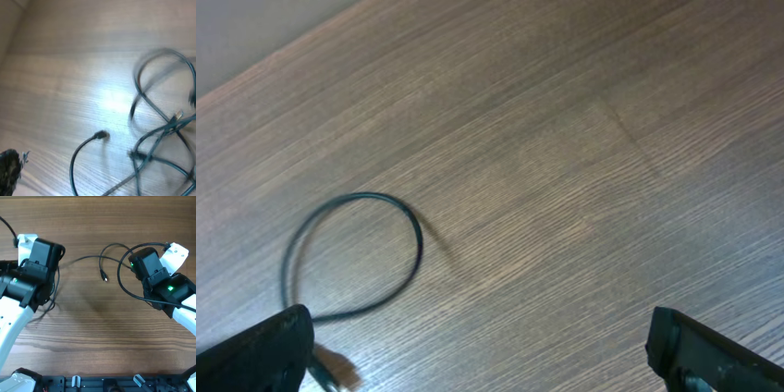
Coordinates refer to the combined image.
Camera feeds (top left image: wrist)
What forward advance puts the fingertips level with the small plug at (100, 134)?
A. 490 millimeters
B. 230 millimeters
B
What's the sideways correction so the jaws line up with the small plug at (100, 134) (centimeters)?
Left by 1.8 centimeters
